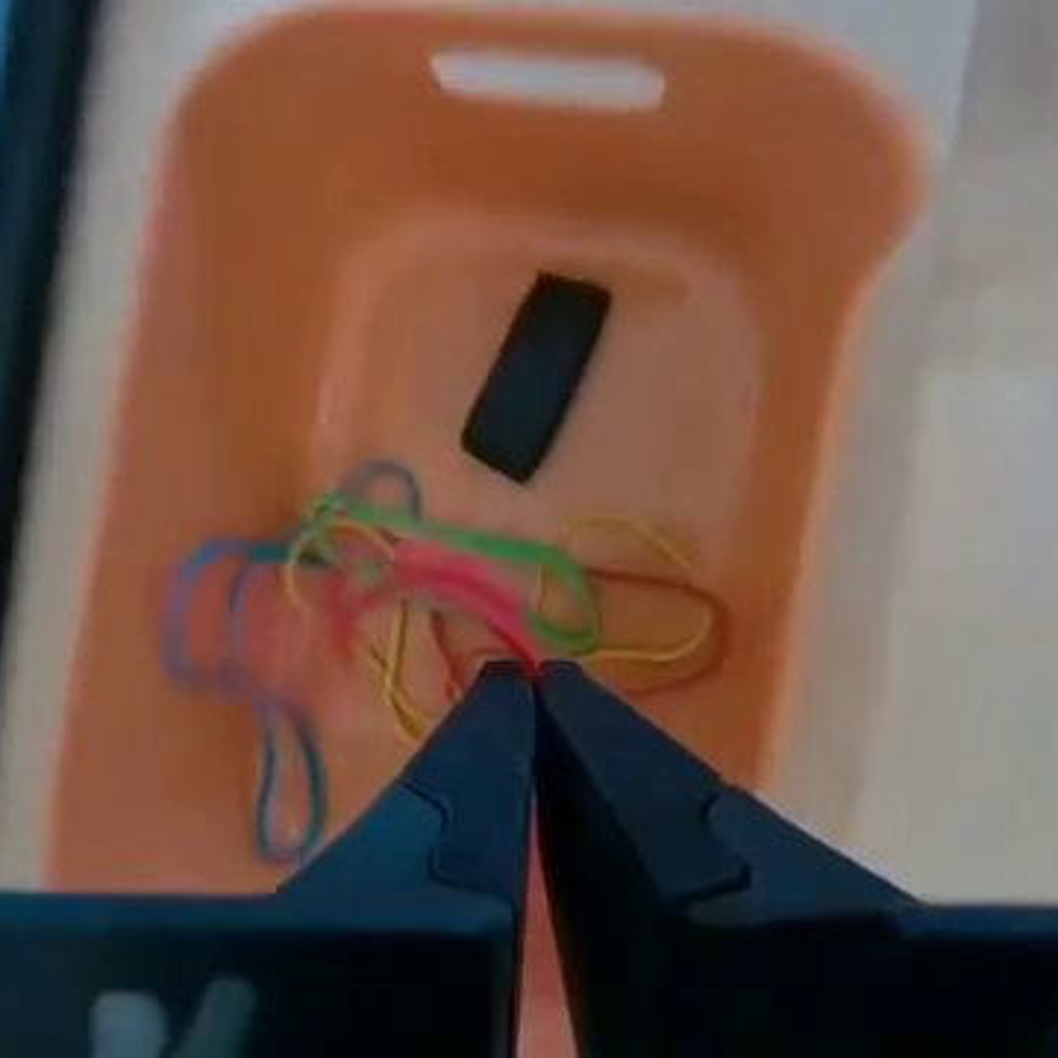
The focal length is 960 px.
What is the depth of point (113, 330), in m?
0.279
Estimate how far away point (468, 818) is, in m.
0.068
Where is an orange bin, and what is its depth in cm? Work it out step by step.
Pixel: (424, 151)
Edges: (119, 409), (812, 522)
Apparent size = √((812 - 119)² + (522 - 409)²) = 702 px
True size ≈ 15.8 cm
Distance = focal length × true size / apparent size = 960 × 15.8 / 702 = 21.6 cm
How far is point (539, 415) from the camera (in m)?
0.230
